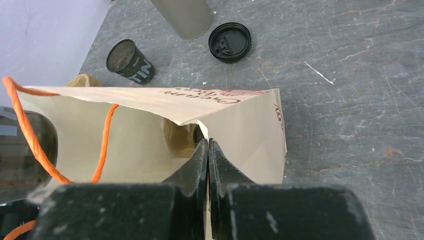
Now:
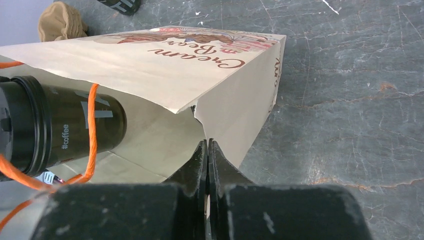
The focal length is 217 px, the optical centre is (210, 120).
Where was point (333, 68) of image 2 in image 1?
[335, 133]
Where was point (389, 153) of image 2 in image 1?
[410, 226]
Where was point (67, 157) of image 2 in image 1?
moved
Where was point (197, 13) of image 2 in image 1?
[204, 83]
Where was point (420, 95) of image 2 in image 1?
out of view
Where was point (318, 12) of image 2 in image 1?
[314, 82]
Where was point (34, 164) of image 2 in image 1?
moved
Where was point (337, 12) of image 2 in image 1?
[332, 82]
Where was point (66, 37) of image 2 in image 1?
hidden
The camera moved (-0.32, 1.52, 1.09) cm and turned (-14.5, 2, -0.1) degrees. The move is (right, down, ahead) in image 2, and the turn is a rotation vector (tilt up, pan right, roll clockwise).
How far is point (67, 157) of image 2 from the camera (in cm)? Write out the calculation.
Same point in image 1: it moved, so can't triangulate
Depth by eye ≈ 19.4 cm
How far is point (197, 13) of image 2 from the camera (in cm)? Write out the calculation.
Same point in image 1: (204, 83)
Lens distortion: small
Without the rotation = (204, 83) rotated by (14.5, -2, 0.1) degrees = (196, 22)
Disparity in y = 22 - 13 = 9 px, too small to triangulate
Depth by eye ≈ 44.0 cm
